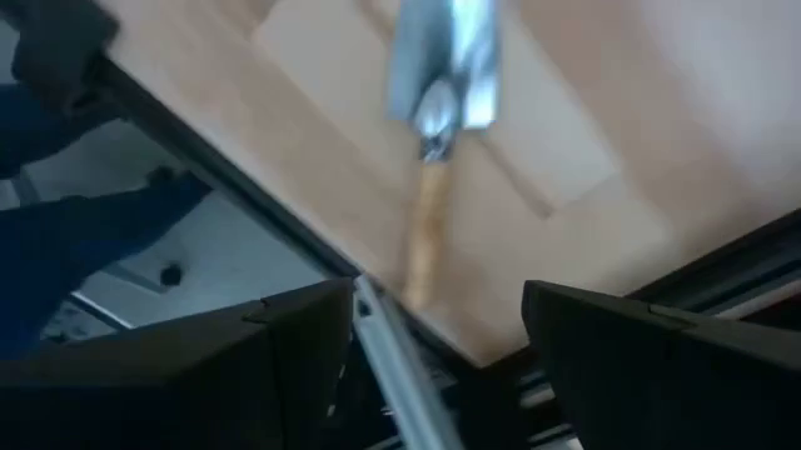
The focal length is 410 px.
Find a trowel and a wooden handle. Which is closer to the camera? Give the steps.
Trowel: at (443, 63), depth ≈ 17.0 cm
Wooden handle: at (434, 174), depth ≈ 19.9 cm
Depths: 17.0 < 19.9
Answer: trowel
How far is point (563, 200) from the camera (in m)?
0.20
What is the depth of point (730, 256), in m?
0.20
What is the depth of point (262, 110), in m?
0.19
